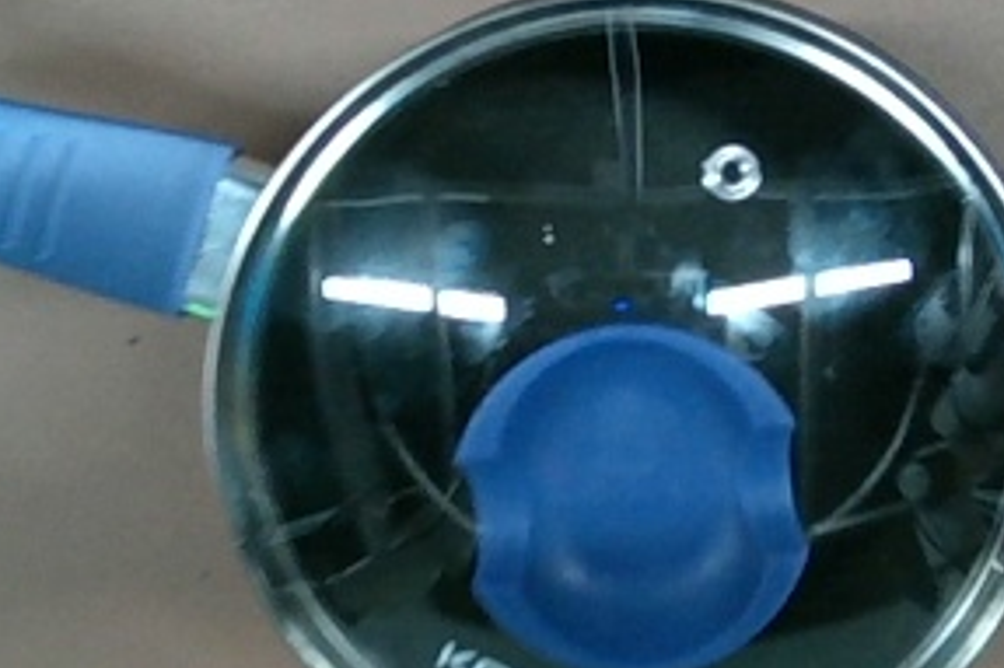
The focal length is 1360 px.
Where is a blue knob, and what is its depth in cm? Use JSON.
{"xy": [631, 498], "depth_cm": 23.3}
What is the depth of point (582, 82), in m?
0.292
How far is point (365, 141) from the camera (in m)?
0.266
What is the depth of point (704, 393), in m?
0.228
